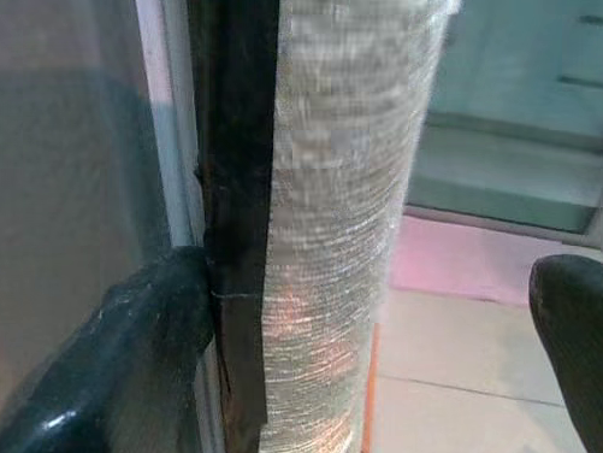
What's the camera depth reading for pixel x=331, y=325?
1: 9.8 centimeters 2: 17.6 centimeters 3: 5.4 centimeters 4: 31.6 centimeters
1: 9.8 centimeters
Which sits in front relative to the camera, pixel x=320, y=295 or pixel x=365, y=39?
1: pixel x=320, y=295 2: pixel x=365, y=39
2: pixel x=365, y=39
Pixel x=74, y=365 or pixel x=566, y=304, which one's closer?
1: pixel x=74, y=365 2: pixel x=566, y=304
1: pixel x=74, y=365
